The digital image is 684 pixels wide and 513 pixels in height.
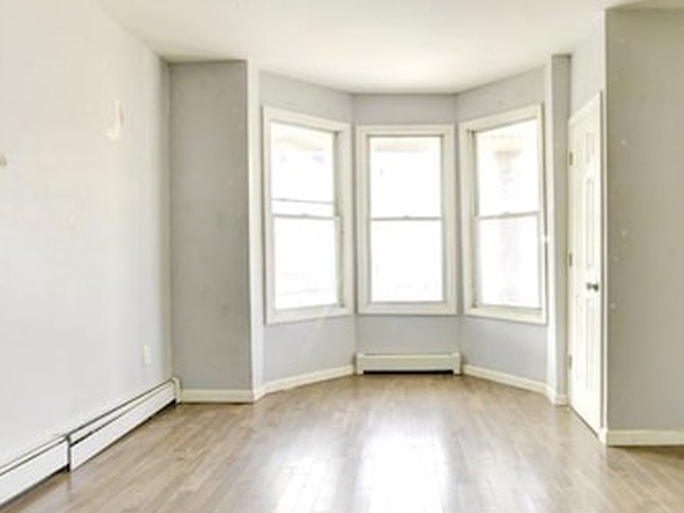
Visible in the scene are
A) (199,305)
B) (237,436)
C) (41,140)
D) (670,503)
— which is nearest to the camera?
(670,503)

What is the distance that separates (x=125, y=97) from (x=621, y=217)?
318 cm

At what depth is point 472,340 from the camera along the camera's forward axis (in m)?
5.31

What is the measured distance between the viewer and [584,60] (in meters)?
3.94

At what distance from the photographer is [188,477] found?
3232 millimetres

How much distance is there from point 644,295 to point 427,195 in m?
2.40

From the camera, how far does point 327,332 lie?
541 centimetres

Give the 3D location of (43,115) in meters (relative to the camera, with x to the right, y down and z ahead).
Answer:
(-1.47, -0.70, 3.32)

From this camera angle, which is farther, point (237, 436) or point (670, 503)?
point (237, 436)

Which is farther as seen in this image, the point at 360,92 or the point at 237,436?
the point at 360,92

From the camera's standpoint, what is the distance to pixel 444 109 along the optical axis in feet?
17.8

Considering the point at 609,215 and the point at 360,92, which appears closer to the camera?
the point at 609,215

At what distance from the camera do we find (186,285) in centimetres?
480

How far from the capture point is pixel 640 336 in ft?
11.3

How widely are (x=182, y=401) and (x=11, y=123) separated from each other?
2.45 m

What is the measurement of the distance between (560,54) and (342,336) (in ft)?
9.51

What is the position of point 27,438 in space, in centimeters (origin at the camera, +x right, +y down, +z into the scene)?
(-146, 86, 313)

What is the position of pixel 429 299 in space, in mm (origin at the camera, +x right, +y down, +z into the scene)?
(795, 381, 5483)

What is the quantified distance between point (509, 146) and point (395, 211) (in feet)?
3.79

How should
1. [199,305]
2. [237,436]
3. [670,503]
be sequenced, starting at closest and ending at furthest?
[670,503] → [237,436] → [199,305]

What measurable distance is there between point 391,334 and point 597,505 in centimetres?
301

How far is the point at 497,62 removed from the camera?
14.7ft

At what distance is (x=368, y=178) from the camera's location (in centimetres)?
553
